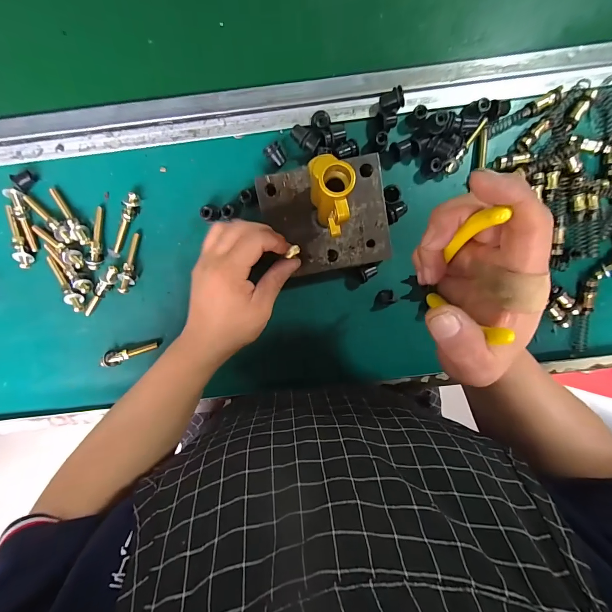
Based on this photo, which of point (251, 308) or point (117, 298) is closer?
point (251, 308)

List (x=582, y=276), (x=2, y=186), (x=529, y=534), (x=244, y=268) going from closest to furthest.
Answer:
(x=529, y=534) < (x=244, y=268) < (x=2, y=186) < (x=582, y=276)

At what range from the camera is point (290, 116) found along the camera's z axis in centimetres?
32.0

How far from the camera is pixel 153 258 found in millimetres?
335

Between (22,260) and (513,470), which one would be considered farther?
(22,260)

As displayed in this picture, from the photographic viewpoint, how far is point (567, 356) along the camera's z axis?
365 mm

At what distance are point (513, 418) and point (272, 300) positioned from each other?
202mm

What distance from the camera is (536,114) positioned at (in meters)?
0.324

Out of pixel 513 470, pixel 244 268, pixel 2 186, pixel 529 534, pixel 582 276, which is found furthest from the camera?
pixel 582 276

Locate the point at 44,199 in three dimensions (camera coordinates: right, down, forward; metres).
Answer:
(-0.269, -0.109, 0.323)

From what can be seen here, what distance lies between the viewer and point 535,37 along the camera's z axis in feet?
1.088

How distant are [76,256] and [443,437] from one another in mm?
372

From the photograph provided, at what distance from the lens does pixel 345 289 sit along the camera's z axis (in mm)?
353

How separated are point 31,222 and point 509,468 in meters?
0.465

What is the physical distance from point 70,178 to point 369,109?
1.008 ft

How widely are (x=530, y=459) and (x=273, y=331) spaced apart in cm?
24.2

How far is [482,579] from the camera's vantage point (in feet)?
0.460

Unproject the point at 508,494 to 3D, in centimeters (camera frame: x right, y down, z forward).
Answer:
(11.4, 10.6, 18.1)

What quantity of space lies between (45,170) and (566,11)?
20.94 inches

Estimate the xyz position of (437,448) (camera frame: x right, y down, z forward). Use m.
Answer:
(0.082, 0.090, 0.201)

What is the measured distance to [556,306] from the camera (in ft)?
1.145

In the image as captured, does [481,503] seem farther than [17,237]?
No

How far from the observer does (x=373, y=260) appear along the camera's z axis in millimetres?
325
